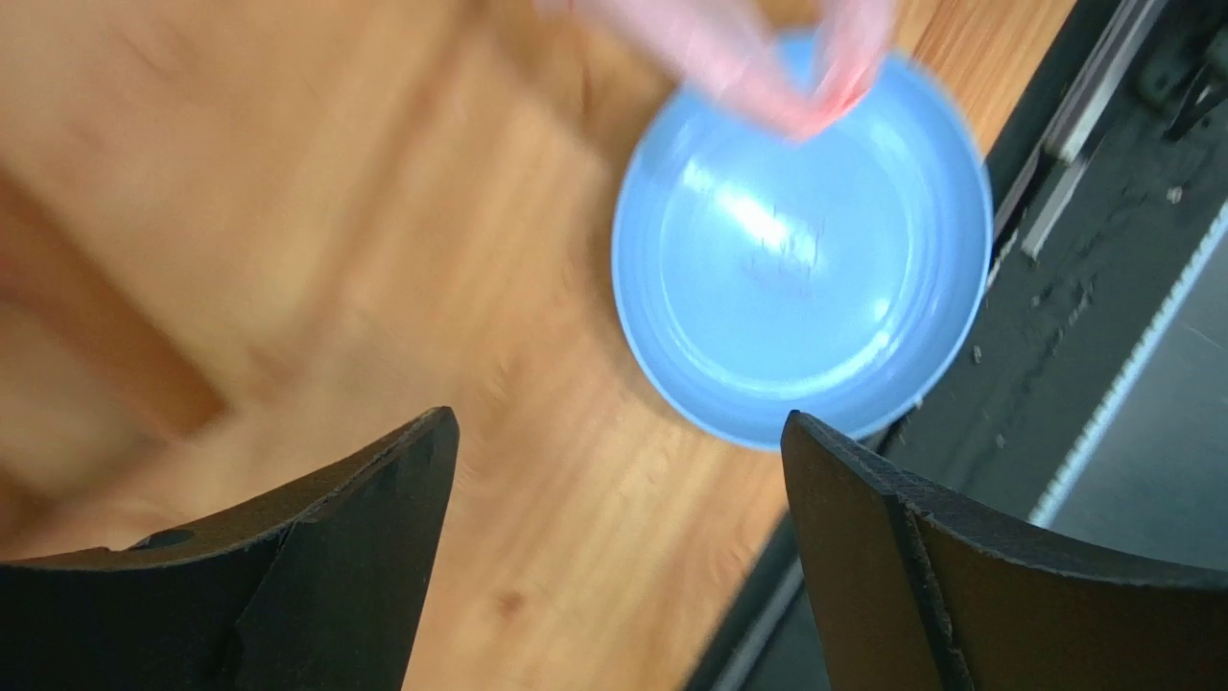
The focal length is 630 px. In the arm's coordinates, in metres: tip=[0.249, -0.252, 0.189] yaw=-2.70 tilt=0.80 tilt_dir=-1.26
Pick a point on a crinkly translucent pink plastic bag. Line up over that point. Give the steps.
Crinkly translucent pink plastic bag: pixel (705, 36)
Going straight down, the gripper lands at: (578, 360)
Offset right in the image ≈ 0.036 m
Offset up in the image ≈ 0.119 m
Image right, in the arm's axes = (cos(yaw), sin(yaw)) = (cos(-2.70), sin(-2.70)) = (-0.904, -0.427)
Image up, in the arm's axes = (-sin(yaw), cos(yaw)) = (0.427, -0.904)
Move = offset right × image right + offset up × image up = 0.036 × (-0.904, -0.427) + 0.119 × (0.427, -0.904) = (0.018, -0.123) m
Target = tip + move = (0.249, -0.252) + (0.018, -0.123) = (0.267, -0.375) m
Distance to move = √(0.018² + (-0.123)²) = 0.124 m
Lined up before the move (within 0.02 m)? 0.124 ≥ 0.02, so no
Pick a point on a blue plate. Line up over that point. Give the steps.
Blue plate: pixel (799, 252)
Going straight down, the gripper lands at: (578, 360)
Offset right in the image ≈ 0.116 m
Offset up in the image ≈ 0.056 m
Image right, in the arm's axes = (cos(yaw), sin(yaw)) = (cos(-2.70), sin(-2.70)) = (-0.904, -0.427)
Image up, in the arm's axes = (-sin(yaw), cos(yaw)) = (0.427, -0.904)
Move = offset right × image right + offset up × image up = 0.116 × (-0.904, -0.427) + 0.056 × (0.427, -0.904) = (-0.081, -0.100) m
Target = tip + move = (0.249, -0.252) + (-0.081, -0.100) = (0.168, -0.352) m
Distance to move = √((-0.081)² + (-0.100)²) = 0.129 m
Lined up before the move (within 0.02 m)? 0.129 ≥ 0.02, so no
